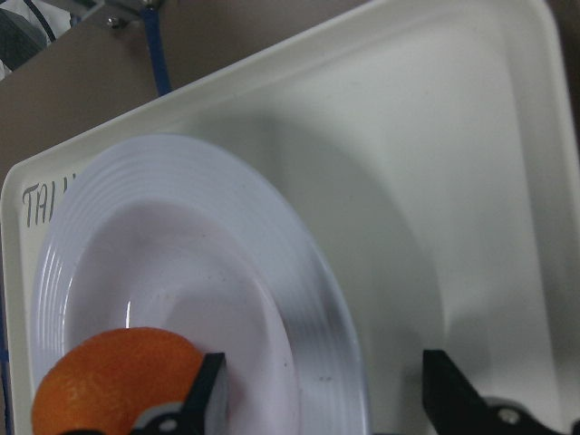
> I want to touch the orange. How should I move, in my own frame in mm?
Estimate: 79 mm left, 5 mm down and 7 mm forward.
> Report the distance the white round plate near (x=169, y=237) lies ahead of the fingertips along the gripper's heading. In mm, please.
About 69 mm.
> Determine the left-right offset of the white round plate from the fingertips. In mm, please.
Should be 77 mm left.
> Quick one: in the hand's frame, is the white round plate up or down from the tool line, and how far in mm?
Move 39 mm up.
